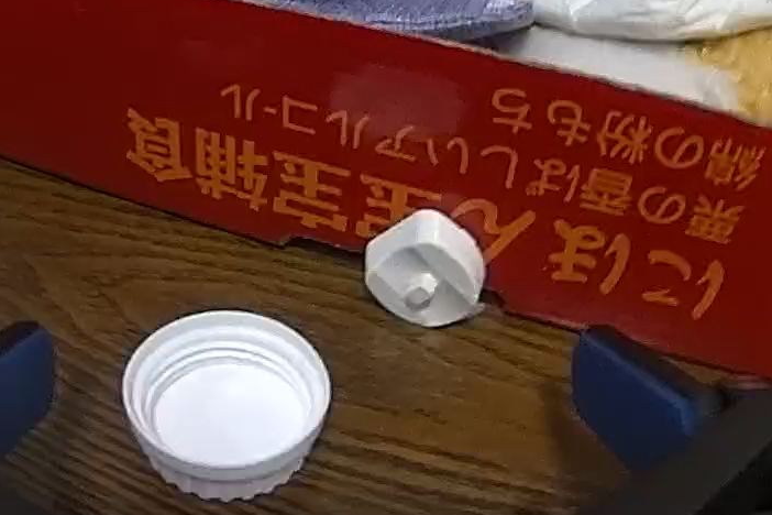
### Thinking about their actual sizes, which is smaller, the upturned white cap at pixel [225, 401] or the white plug?
the white plug

### Horizontal position check: is the upturned white cap at pixel [225, 401] right or left of the red cardboard box at pixel [427, 137] in the image?
left

### Keeping the upturned white cap at pixel [225, 401] where it is, which way must the white plug be moved to reach it, right or left?
left

### In this photo, which way must the white plug travel vertically to reach the red cardboard box at pixel [427, 137]: up or down?
up

